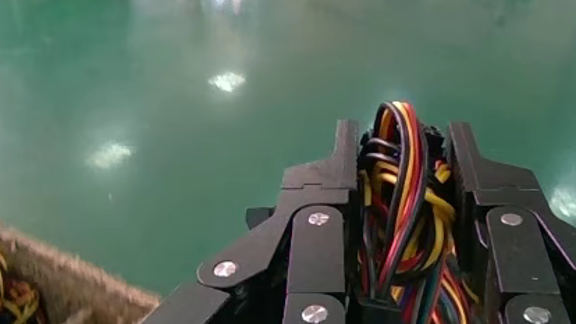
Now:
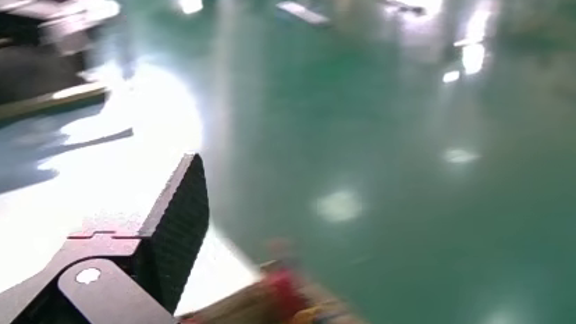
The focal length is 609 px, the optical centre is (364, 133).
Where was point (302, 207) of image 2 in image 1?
[43, 157]
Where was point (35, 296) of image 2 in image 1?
on the gripper
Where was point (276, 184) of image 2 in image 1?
[8, 139]
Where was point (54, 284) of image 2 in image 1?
on the gripper
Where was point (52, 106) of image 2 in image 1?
out of view
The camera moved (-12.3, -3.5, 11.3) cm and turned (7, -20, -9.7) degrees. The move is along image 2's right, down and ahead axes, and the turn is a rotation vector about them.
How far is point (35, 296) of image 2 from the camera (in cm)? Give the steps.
Match in image 1: it moves with the camera, so can't triangulate
Estimated depth: about 9.3 cm
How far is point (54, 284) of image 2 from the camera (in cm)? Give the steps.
Match in image 1: it moves with the camera, so can't triangulate
Estimated depth: about 9.8 cm
